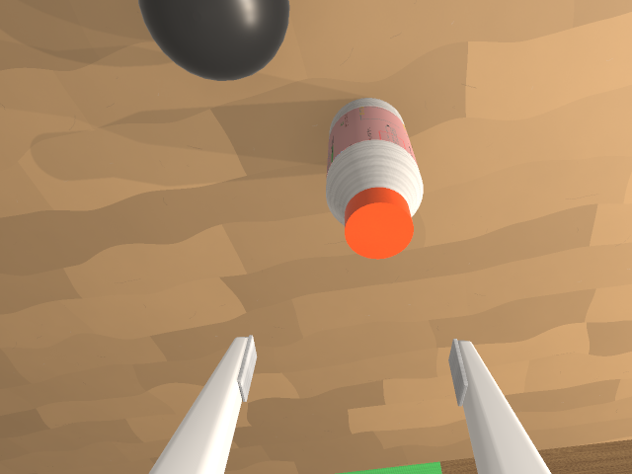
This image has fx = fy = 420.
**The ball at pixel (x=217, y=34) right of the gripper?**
No

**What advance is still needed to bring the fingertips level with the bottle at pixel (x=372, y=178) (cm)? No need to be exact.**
8 centimeters

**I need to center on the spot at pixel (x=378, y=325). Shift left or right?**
Right

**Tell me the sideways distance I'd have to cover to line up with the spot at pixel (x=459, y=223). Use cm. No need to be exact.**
Right: 8 centimeters

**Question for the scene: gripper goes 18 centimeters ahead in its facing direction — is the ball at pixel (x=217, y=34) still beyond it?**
No

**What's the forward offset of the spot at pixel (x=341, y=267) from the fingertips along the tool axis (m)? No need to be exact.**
0.17 meters

